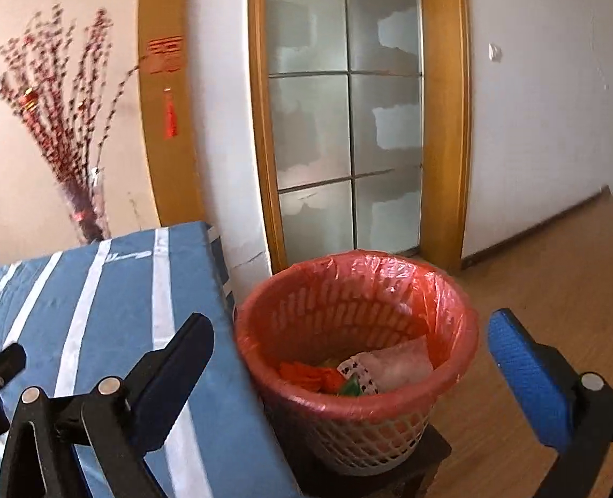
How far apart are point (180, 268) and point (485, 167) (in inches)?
62.45

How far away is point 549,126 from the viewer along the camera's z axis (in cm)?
163.9

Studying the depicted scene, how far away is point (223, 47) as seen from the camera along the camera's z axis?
873mm

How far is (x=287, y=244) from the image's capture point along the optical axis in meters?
1.578

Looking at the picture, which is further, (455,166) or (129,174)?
(455,166)

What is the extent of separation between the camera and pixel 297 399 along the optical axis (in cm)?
27.5

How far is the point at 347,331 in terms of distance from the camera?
21.17 inches

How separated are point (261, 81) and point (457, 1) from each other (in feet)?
3.329

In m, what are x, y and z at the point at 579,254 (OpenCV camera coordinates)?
(1.785, 0.083, 1.641)

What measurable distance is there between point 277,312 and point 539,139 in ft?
6.762

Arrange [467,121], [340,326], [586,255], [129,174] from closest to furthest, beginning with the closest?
[340,326], [129,174], [467,121], [586,255]

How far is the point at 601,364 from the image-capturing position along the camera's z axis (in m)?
0.895

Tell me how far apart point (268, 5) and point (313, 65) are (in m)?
0.345

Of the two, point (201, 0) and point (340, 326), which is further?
point (201, 0)

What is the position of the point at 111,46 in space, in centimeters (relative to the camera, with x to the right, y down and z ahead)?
(-61.7, -57.7, 72.8)

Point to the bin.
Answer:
[357, 353]

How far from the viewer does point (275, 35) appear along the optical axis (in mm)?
1160

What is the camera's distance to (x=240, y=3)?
2.708ft
